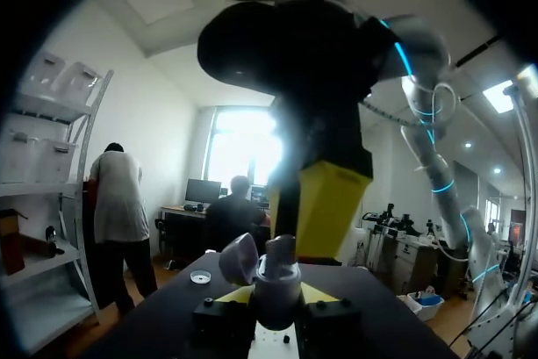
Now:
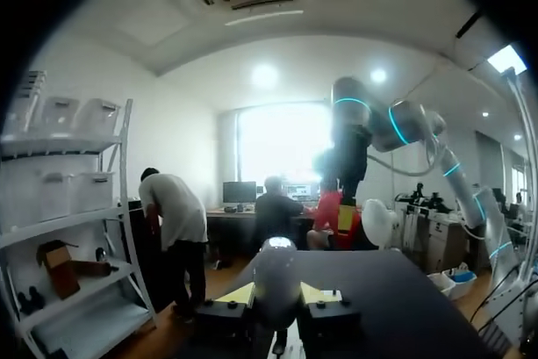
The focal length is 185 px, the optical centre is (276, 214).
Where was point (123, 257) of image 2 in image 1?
[73, 241]
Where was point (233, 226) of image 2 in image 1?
[191, 226]
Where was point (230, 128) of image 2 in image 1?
[205, 125]
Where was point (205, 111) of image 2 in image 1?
[185, 102]
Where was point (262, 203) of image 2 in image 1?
[224, 205]
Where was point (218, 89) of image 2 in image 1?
[202, 81]
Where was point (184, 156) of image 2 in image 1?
[153, 145]
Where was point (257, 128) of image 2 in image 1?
[232, 129]
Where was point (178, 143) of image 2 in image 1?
[150, 130]
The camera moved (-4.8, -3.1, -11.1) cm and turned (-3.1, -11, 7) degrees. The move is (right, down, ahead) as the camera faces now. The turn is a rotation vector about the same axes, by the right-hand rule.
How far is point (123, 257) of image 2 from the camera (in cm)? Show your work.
Same point in image 1: (73, 241)
Lens distortion: too large to triangulate
Depth ≈ 126.5 cm
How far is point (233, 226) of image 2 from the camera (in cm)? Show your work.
Same point in image 1: (191, 226)
Lens distortion: too large to triangulate
Depth ≈ 269.1 cm
